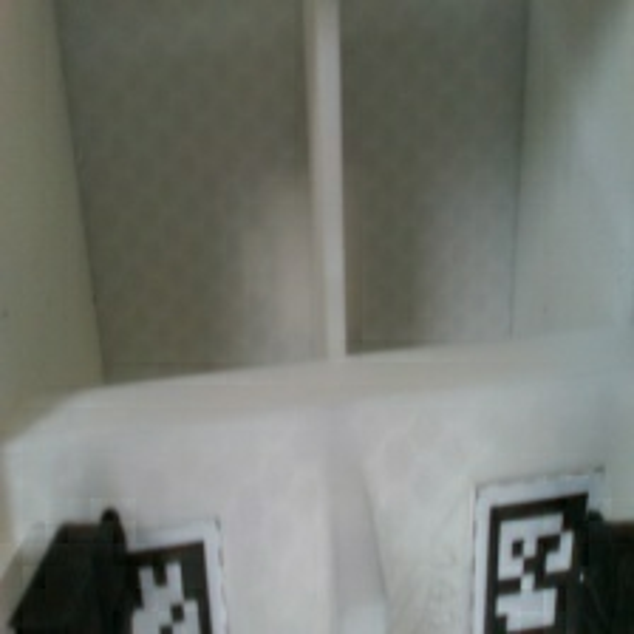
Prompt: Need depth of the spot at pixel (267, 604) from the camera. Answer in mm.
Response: Approx. 79 mm.

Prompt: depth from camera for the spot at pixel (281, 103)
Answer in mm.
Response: Approx. 122 mm.

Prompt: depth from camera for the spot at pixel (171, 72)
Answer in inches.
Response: Approx. 4.6 in.

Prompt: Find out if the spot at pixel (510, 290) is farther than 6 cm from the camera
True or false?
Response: True.

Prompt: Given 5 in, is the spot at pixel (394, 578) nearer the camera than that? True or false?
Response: True.

